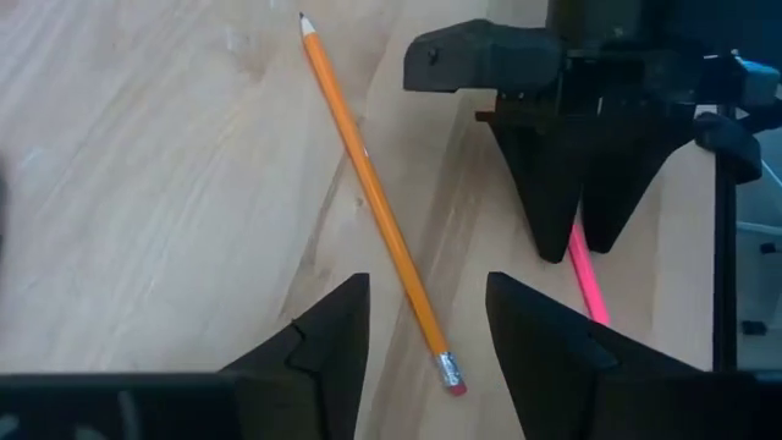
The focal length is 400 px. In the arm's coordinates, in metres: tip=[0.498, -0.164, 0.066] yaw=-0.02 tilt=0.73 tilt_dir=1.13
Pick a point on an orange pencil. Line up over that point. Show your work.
Orange pencil: pixel (319, 60)
Spot straight below the gripper: (366, 312)
Error right in the picture: about -0.026 m
Error up in the picture: about 0.116 m
Picture right, in the arm's axes = (cos(yaw), sin(yaw)) = (cos(-0.02), sin(-0.02)) = (1.000, -0.020)
Picture up, in the arm's axes = (-sin(yaw), cos(yaw)) = (0.020, 1.000)
Move = error right * picture right + error up * picture up = -0.026 * (1.000, -0.020) + 0.116 * (0.020, 1.000) = (-0.024, 0.117) m
New position = tip + move = (0.498, -0.164) + (-0.024, 0.117) = (0.474, -0.047) m
Length of the move = sqrt((-0.024)^2 + 0.117^2) = 0.119 m
Lined up to begin with (within 0.02 m)? 0.119 >= 0.02, so no
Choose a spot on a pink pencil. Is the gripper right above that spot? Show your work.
Pink pencil: pixel (577, 248)
Spot straight below the gripper: (366, 312)
Error right in the picture: about 0.112 m
Error up in the picture: about 0.034 m
Picture right, in the arm's axes = (cos(yaw), sin(yaw)) = (cos(-0.02), sin(-0.02)) = (1.000, -0.020)
Picture up, in the arm's axes = (-sin(yaw), cos(yaw)) = (0.020, 1.000)
Move = error right * picture right + error up * picture up = 0.112 * (1.000, -0.020) + 0.034 * (0.020, 1.000) = (0.113, 0.032) m
New position = tip + move = (0.498, -0.164) + (0.113, 0.032) = (0.611, -0.132) m
Length of the move = sqrt(0.113^2 + 0.032^2) = 0.117 m
Lined up (within 0.02 m)? 0.117 >= 0.02, so no
